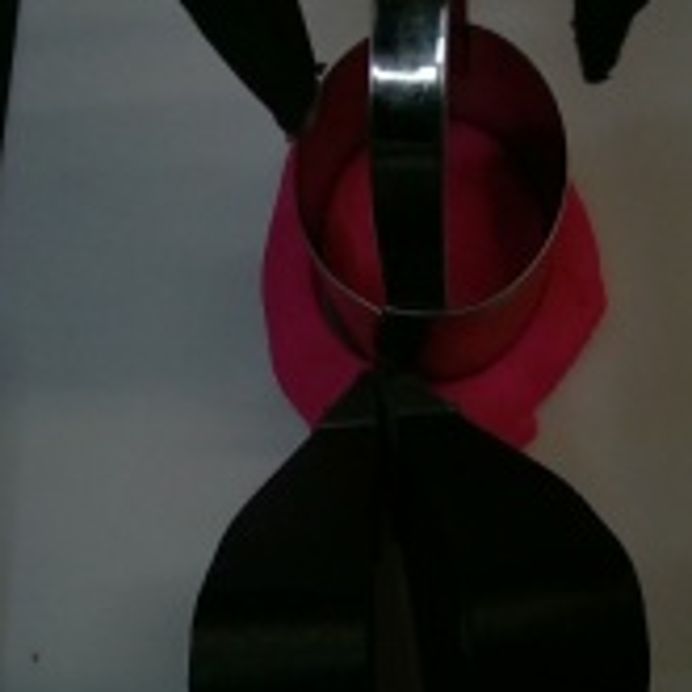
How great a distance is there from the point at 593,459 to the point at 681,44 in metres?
0.092

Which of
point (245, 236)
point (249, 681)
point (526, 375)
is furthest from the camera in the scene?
point (245, 236)

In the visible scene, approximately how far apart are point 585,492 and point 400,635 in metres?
0.047

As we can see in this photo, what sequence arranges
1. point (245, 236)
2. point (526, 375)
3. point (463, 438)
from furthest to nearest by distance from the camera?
1. point (245, 236)
2. point (526, 375)
3. point (463, 438)

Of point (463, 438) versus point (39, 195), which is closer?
point (463, 438)

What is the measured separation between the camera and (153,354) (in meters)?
0.168

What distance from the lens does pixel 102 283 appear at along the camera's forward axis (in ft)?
0.576

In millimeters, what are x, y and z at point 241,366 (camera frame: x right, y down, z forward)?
(-26, 4, 164)

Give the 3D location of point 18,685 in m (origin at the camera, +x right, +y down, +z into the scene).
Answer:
(-0.074, 0.057, 0.151)

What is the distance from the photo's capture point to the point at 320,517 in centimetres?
9.0

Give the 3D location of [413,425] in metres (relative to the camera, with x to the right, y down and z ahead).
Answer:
(0.012, 0.011, 0.116)

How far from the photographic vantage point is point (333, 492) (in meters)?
0.096

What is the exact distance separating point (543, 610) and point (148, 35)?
175 millimetres

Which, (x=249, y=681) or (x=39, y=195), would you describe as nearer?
(x=249, y=681)

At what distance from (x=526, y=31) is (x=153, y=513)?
0.137 metres

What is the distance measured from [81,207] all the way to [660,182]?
155 millimetres

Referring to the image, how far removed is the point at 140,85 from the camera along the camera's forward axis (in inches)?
7.55

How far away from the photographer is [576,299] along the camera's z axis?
5.59 inches

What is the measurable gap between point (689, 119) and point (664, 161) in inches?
0.48

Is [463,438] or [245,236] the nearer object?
[463,438]

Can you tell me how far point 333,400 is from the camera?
140 mm

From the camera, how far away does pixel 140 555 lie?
0.155m

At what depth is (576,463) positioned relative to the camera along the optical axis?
0.147 metres
